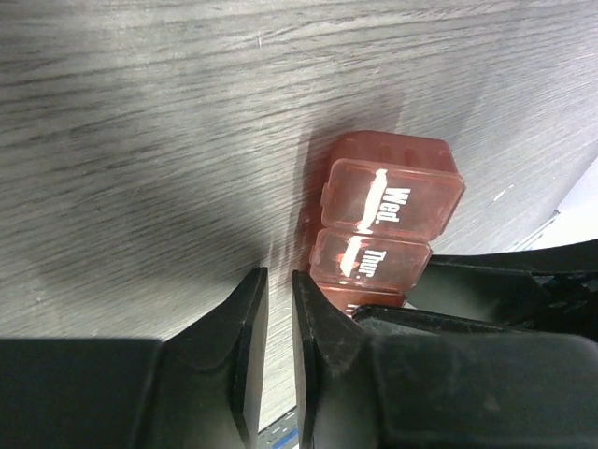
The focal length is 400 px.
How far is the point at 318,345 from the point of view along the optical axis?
2.96 inches

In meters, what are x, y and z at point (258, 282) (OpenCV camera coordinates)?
(-0.012, 0.018, 0.122)

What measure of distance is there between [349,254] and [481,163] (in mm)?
138

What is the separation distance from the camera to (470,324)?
0.15 meters

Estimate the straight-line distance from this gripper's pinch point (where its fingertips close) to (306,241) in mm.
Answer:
20

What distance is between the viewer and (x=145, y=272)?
11.0cm

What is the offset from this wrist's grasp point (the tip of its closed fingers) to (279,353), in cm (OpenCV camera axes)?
(-0.2, 5.1, 7.1)

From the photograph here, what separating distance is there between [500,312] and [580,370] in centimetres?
16.1

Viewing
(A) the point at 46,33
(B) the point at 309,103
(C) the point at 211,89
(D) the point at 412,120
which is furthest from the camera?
(D) the point at 412,120

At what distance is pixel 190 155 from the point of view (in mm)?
95

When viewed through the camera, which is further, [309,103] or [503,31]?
[503,31]

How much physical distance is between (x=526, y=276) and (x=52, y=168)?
0.541ft

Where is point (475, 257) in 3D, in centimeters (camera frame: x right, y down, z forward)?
(7.5, 1.4, 17.4)

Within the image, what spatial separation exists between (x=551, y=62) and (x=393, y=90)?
0.13 metres

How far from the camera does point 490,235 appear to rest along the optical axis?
0.39m

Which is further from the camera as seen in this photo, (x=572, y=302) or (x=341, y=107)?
(x=572, y=302)

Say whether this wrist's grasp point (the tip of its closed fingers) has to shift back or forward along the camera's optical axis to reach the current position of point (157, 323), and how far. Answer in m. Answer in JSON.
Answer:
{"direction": "back", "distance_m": 0.021}

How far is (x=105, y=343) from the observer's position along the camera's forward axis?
0.03 meters

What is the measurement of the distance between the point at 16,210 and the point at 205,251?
5.4cm

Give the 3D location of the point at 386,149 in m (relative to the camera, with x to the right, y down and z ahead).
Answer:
(0.026, -0.023, 0.124)

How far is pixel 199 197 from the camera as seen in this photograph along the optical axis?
105 millimetres

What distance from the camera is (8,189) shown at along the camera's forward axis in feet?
0.23

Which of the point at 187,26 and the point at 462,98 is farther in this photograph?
the point at 462,98

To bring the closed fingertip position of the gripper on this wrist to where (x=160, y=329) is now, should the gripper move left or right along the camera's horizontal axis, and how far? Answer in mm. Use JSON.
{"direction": "left", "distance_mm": 37}

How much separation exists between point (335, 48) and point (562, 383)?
0.09m

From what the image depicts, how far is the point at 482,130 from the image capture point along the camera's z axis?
0.20 m

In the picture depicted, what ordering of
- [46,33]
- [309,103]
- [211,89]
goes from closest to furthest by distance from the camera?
[46,33]
[211,89]
[309,103]
